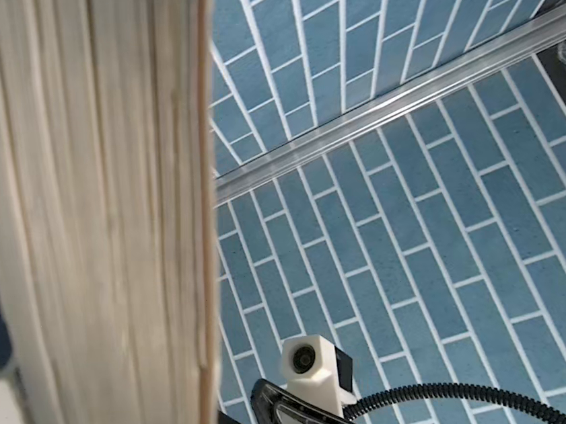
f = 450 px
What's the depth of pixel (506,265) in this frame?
Roughly 0.732 meters.
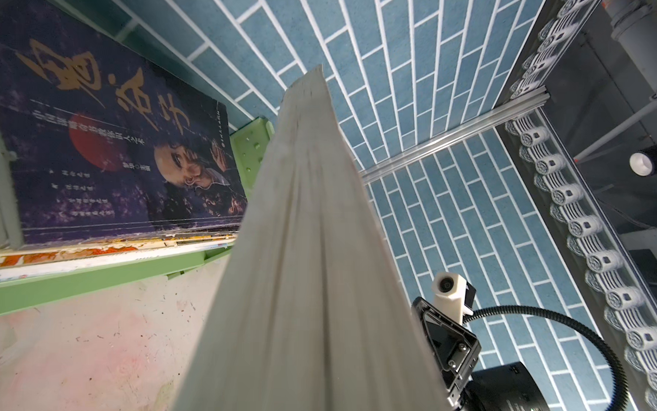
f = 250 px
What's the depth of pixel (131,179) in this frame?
Roughly 0.182 meters.
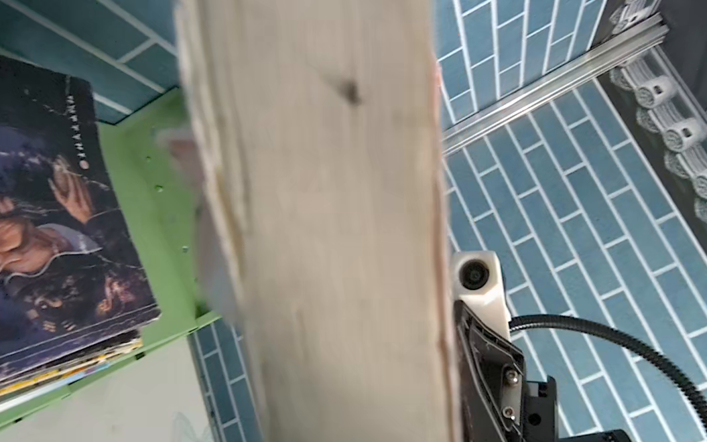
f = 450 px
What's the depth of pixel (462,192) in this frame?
Roughly 0.773 meters.
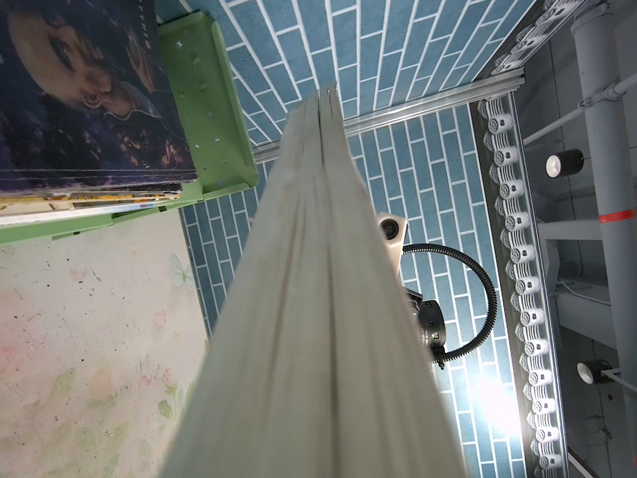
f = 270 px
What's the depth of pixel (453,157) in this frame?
Roughly 0.718 meters.
